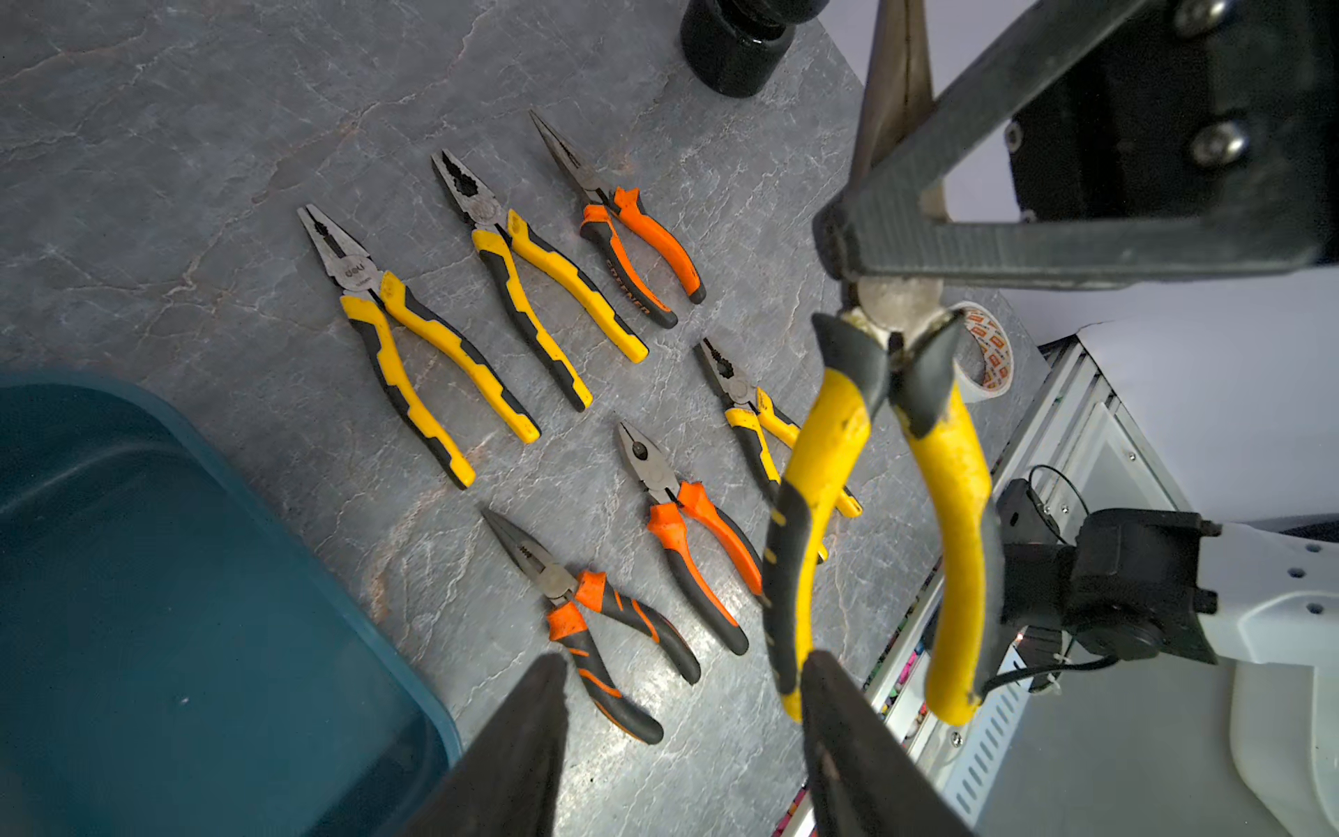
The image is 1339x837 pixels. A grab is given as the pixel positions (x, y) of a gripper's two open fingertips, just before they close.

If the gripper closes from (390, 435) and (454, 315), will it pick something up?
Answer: Yes

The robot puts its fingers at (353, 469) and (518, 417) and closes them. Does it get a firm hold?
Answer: No

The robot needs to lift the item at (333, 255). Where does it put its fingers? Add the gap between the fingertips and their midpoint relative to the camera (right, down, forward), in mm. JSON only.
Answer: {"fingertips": [[351, 381], [460, 312]], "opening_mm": 70, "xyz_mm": [-158, -37, 277]}

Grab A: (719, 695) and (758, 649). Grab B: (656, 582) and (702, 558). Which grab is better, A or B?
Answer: B

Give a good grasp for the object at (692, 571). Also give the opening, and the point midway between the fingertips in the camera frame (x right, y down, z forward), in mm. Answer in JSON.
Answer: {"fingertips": [[667, 603], [708, 568]], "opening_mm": 35, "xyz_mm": [9, 107, 310]}

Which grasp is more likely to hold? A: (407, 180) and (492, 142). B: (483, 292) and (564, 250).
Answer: B

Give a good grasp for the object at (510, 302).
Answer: [[480, 306], [568, 248]]

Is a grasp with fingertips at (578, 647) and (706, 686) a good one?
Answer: No

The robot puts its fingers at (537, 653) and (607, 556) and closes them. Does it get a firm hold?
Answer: Yes

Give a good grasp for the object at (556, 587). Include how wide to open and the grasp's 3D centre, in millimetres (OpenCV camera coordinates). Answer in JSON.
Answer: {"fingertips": [[543, 661], [618, 564]], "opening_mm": 65, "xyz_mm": [-56, 111, 283]}

